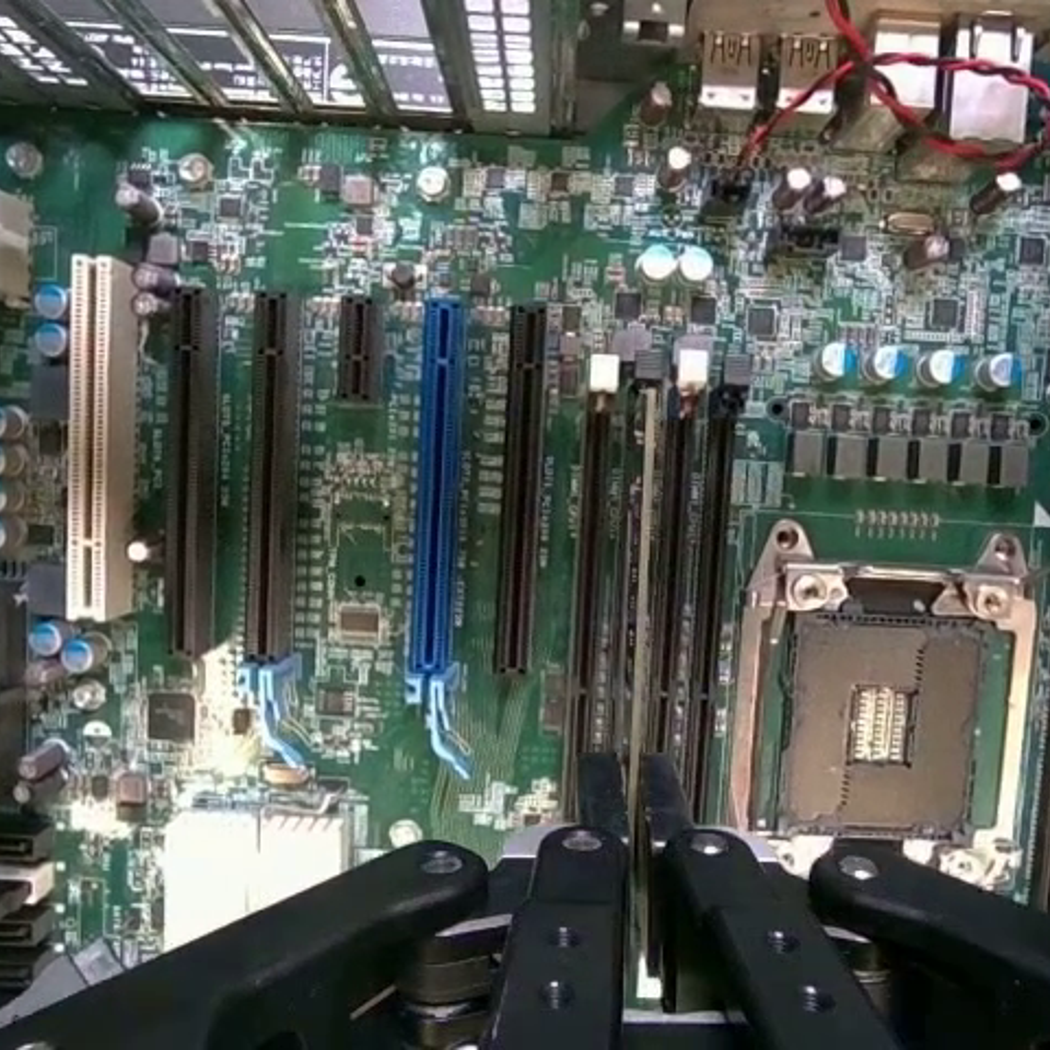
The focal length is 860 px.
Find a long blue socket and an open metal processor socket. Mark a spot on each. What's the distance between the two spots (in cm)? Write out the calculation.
Long blue socket: at (438, 504), depth ≈ 20.6 cm
Open metal processor socket: at (882, 703), depth ≈ 21.9 cm
Difference in the image plane ≈ 12.2 cm
Depth difference = 21.9 - 20.6 = 1.3 cm
Total distance = √(difference in the image plane² + depth difference²) = √(12.2² + 1.3²) = 12.3 cm
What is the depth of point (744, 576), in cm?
21.7
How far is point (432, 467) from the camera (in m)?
0.20
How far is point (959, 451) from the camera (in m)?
0.21
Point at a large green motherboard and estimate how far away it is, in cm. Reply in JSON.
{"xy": [362, 263], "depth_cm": 21.1}
